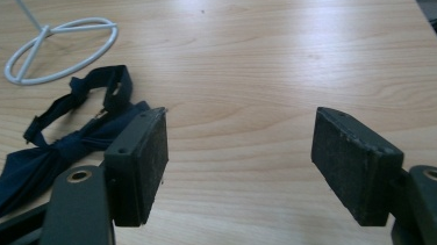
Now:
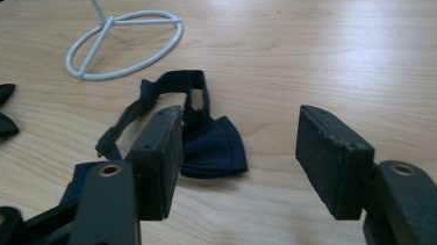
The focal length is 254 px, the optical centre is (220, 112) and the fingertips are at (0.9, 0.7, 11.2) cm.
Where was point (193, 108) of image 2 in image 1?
[114, 97]
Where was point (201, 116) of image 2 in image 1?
[120, 103]
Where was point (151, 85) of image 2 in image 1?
[79, 81]
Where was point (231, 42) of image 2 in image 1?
[159, 40]
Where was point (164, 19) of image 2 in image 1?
[100, 24]
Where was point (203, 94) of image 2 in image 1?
[123, 85]
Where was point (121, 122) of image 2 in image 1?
[47, 113]
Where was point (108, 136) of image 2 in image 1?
[34, 125]
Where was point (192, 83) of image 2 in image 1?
[118, 76]
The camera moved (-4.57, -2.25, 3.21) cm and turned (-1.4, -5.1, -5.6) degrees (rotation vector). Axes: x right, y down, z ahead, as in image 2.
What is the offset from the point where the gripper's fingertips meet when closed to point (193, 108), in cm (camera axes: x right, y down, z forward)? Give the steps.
In image 1: (114, 97)
Lens distortion: small
Corrected for the turn = (114, 97) rotated by (1.4, 5.1, 5.6) degrees = (142, 82)
Disparity in x = 142 − 193 = -51 px
Pixels from centre = 142 − 220 = -78 px
Depth = (focal length × move right − pixels from centre × move ahead) / disparity = (254 × (-4.57) − (-78) × 3.21) / (-51) = (-1160.78 − (-250.38)) / (-51) = -910.4 / (-51) = 17.9 cm
Right of the camera = (x − centre x) × depth / focal length = (193 − 220) × 17.9 / 254 = -1.9 cm
Down from the camera = (y − centre y) × depth / focal length = (108 − 112) × 17.9 / 254 = -0.3 cm
Offset = (right, down, depth) − fingertips = (-1.9, -0.3, 17.9) − (0.9, 0.7, 11.2) = (-2.8, -1.0, 6.7) cm
Is that point where the fingertips would close? no
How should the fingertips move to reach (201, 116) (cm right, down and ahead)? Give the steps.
In image 1: (120, 103)
Lens distortion: small
Corrected for the turn = (120, 103) rotated by (1.4, 5.1, 5.6) degrees = (147, 89)
Disparity in x = 147 − 201 = -54 px
Pixels from centre = 147 − 220 = -73 px
Depth = (focal length × move right − pixels from centre × move ahead) / disparity = (254 × (-4.57) − (-73) × 3.21) / (-54) = (-1160.78 − (-234.33)) / (-54) = -926.45 / (-54) = 17.2 cm
Right of the camera = (x − centre x) × depth / focal length = (201 − 220) × 17.2 / 254 = -1.3 cm
Down from the camera = (y − centre y) × depth / focal length = (116 − 112) × 17.2 / 254 = 0.3 cm
Offset = (right, down, depth) − fingertips = (-1.3, 0.3, 17.2) − (0.9, 0.7, 11.2) = (-2.2, -0.4, 6.0) cm
Is that point where the fingertips would close? no
